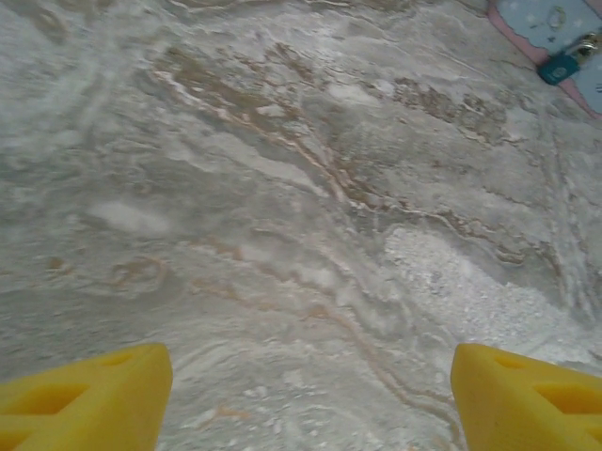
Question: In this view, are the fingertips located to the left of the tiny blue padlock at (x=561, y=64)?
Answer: Yes

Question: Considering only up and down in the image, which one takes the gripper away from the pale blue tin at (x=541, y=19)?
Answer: Down

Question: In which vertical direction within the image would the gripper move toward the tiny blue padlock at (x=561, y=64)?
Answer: Up

